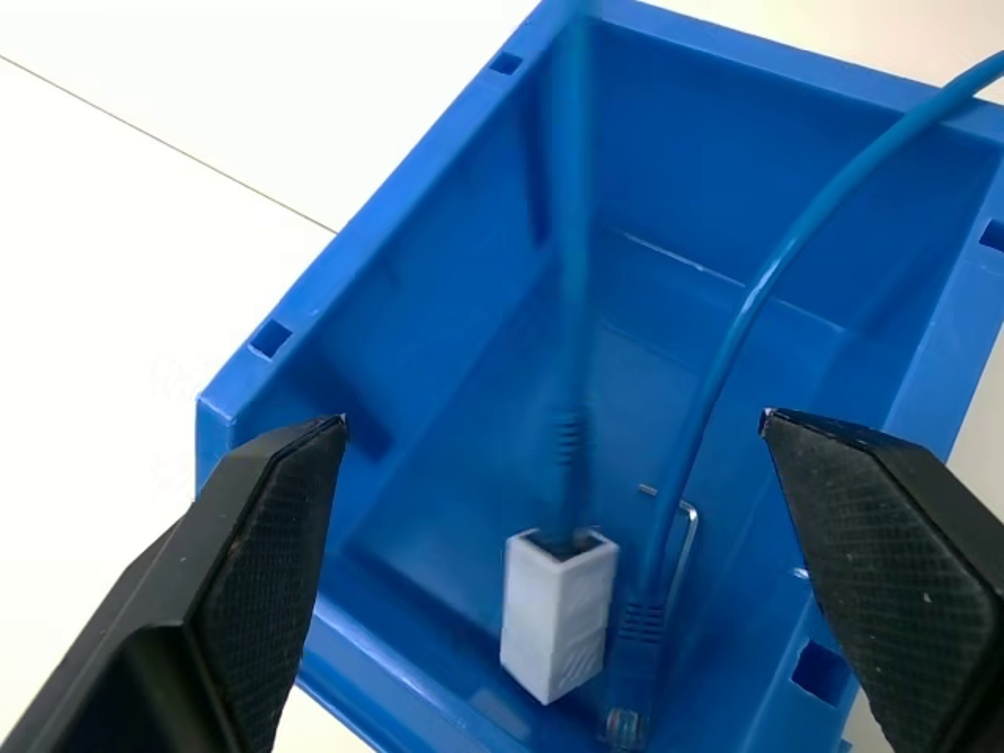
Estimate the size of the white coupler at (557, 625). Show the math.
Actual span: about 3.8 cm
Opposite edges: (553, 702), (562, 547)
Apparent span = sqrt((562 - 553)^2 + (702 - 547)^2) = 155 px
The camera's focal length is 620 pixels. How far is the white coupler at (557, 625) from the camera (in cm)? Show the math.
Distance = focal length * actual span / apparent span = 620 * 3.8 / 155 = 15.2 cm
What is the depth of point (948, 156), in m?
0.133
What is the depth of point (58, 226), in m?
0.280
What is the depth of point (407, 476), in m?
0.198
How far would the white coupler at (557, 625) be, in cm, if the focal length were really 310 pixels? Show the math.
Distance = focal length * actual span / apparent span = 310 * 3.8 / 155 = 7.6 cm
